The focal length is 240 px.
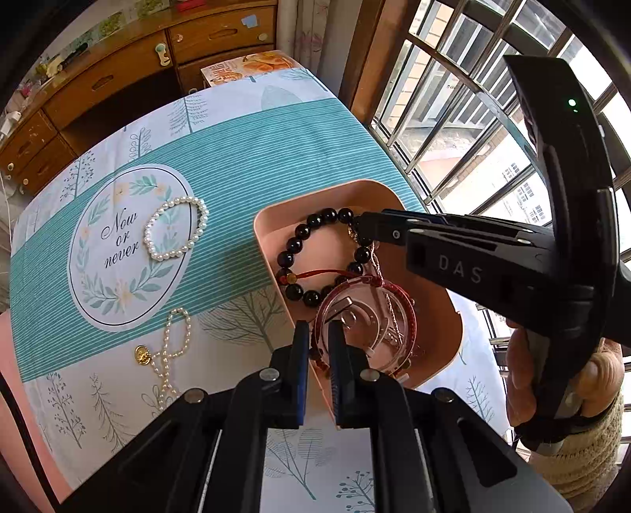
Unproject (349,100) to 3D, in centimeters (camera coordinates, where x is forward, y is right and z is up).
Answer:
(63.9, 11.4, 53.6)

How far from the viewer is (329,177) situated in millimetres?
255

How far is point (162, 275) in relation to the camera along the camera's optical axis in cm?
20.6

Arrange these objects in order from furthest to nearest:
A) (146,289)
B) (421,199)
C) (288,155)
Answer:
(421,199), (288,155), (146,289)

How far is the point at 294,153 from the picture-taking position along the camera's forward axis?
26.0 cm

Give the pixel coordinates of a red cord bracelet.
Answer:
(406, 304)

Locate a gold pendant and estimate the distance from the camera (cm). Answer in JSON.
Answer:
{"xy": [142, 355], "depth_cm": 17.9}

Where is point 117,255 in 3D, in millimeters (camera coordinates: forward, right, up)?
(204, -217, 13)

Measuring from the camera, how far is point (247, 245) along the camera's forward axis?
22.4cm

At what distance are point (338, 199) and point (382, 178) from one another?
0.273 feet

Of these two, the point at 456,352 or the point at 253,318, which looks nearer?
the point at 456,352

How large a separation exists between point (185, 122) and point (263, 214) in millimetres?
225

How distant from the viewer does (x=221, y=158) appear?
24.9cm

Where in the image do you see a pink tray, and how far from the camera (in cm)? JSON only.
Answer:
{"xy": [275, 208], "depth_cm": 19.2}

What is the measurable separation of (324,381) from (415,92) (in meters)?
0.707

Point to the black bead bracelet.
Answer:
(299, 245)

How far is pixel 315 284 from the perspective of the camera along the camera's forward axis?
0.217 m

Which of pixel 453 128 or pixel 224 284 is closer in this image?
pixel 224 284

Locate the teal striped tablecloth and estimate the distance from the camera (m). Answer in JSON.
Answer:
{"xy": [256, 142], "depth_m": 0.260}

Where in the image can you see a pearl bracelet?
(175, 229)

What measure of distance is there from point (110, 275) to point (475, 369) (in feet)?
1.381

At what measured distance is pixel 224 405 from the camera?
2.70 inches

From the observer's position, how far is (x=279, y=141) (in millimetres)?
264
